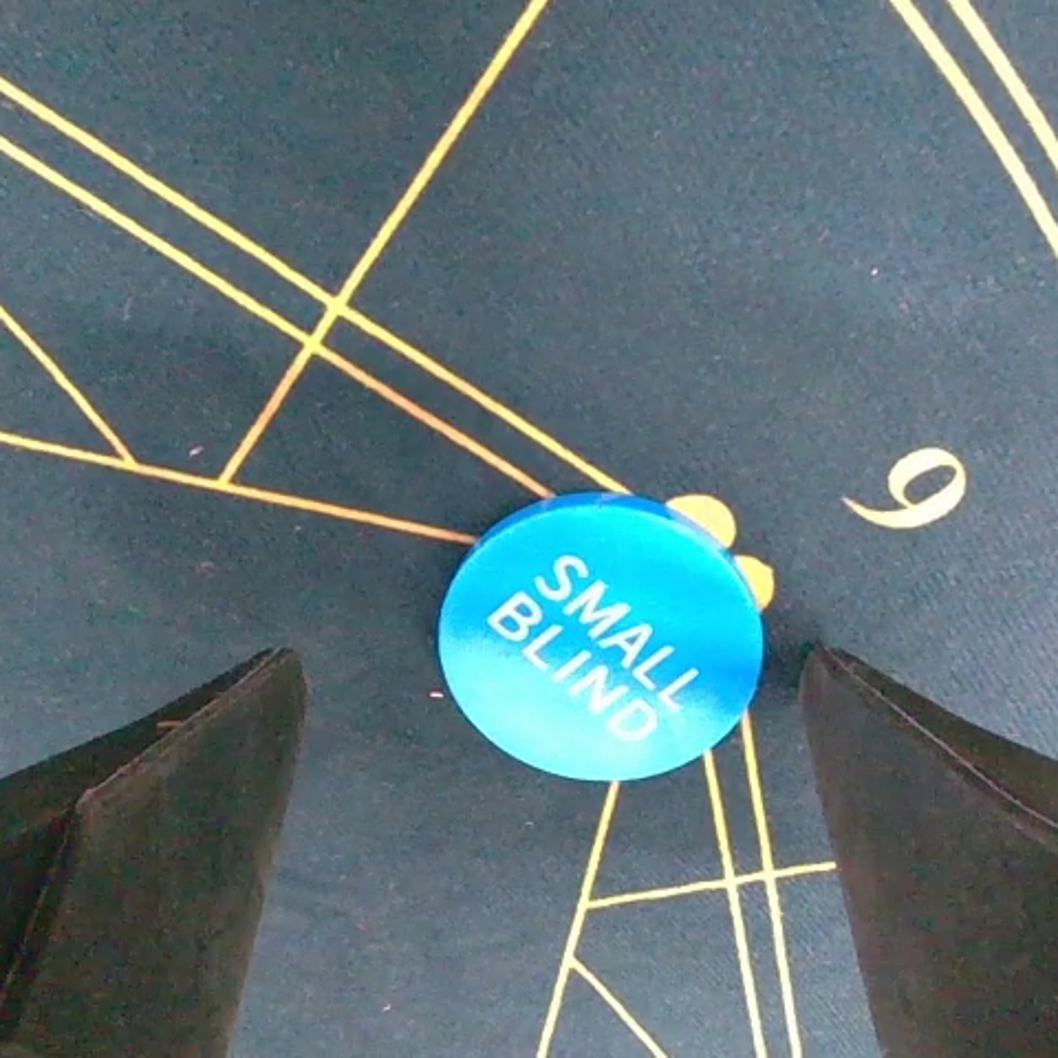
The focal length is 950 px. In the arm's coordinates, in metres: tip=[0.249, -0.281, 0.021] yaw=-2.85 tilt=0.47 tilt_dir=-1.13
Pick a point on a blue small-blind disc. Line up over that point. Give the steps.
Blue small-blind disc: pixel (598, 616)
Where the gripper would land: (559, 658)
Gap right in the picture ≈ 0.007 m
Gap up in the picture ≈ 0.008 m
Picture right, in the arm's axes = (cos(yaw), sin(yaw)) = (cos(-2.85), sin(-2.85)) = (-0.958, -0.287)
Picture up, in the arm's axes = (-sin(yaw), cos(yaw)) = (0.287, -0.958)
Move = gap right * picture right + gap up * picture up = 0.007 * (-0.958, -0.287) + 0.008 * (0.287, -0.958) = (-0.004, -0.010) m
Target = tip + move = (0.249, -0.281) + (-0.004, -0.010) = (0.245, -0.291) m
Distance to move = sqrt((-0.004)^2 + (-0.010)^2) = 0.011 m
Lined up to begin with (within 0.02 m)? 0.011 < 0.02, so yes
